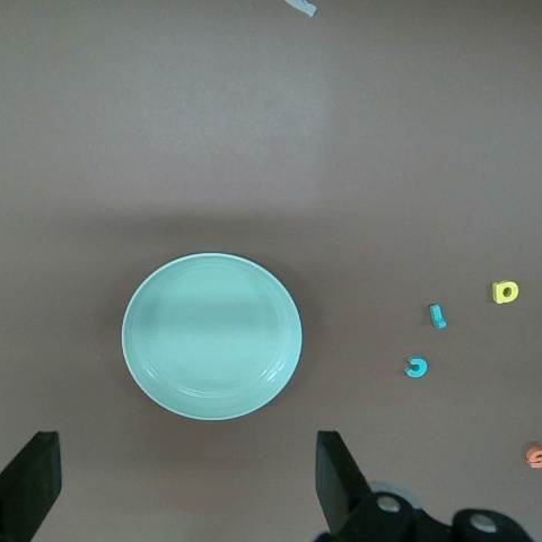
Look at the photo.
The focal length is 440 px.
How far apart are the fingertips and the green plate @ (211,335)?
Close to 0.334 metres.
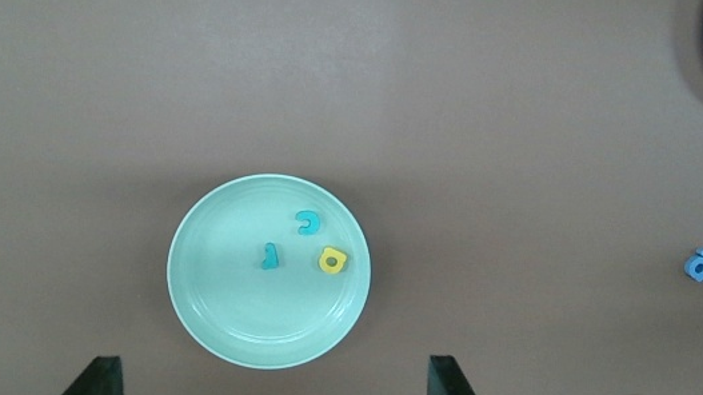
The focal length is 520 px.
How far apart are the fingertips and the green plate @ (212,312)?
Close to 0.375 metres.
